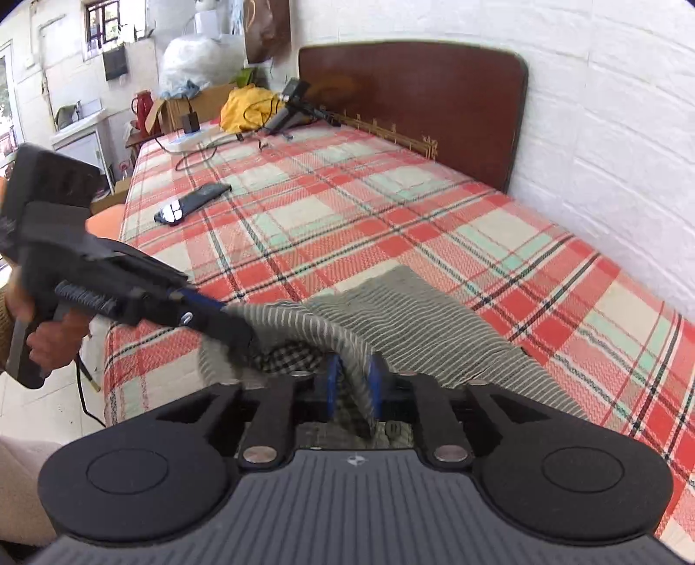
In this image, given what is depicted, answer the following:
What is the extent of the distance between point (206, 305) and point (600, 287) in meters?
0.404

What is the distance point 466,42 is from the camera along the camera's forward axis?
1.465 ft

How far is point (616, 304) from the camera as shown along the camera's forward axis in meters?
0.292

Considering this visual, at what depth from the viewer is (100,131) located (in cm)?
156.0

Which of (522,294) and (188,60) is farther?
(188,60)

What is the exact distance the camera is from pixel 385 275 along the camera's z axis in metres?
0.275

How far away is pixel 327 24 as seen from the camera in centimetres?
75.0

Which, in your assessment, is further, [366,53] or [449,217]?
[366,53]

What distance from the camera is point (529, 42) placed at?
35.2 centimetres

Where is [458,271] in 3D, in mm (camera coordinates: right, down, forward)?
(114, -12, 357)

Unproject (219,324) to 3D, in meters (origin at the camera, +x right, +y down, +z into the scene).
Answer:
(-0.077, 0.023, 0.171)

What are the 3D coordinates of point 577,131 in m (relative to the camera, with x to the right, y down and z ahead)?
(0.325, -0.221, 0.364)

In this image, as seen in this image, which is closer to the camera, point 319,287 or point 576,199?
point 319,287

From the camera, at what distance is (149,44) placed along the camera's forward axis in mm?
1498

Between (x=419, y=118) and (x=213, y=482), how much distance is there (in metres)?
0.706

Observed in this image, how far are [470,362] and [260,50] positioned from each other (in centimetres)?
126.5

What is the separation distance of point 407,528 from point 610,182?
505 millimetres

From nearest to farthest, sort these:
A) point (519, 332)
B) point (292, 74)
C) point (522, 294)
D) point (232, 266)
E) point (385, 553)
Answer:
point (385, 553), point (519, 332), point (522, 294), point (232, 266), point (292, 74)

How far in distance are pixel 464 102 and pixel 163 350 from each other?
1.947 ft

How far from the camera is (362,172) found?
573 mm

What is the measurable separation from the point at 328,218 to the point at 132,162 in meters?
2.100

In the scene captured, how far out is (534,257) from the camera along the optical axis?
0.367 meters

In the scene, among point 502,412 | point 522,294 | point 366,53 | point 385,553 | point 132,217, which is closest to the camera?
point 385,553
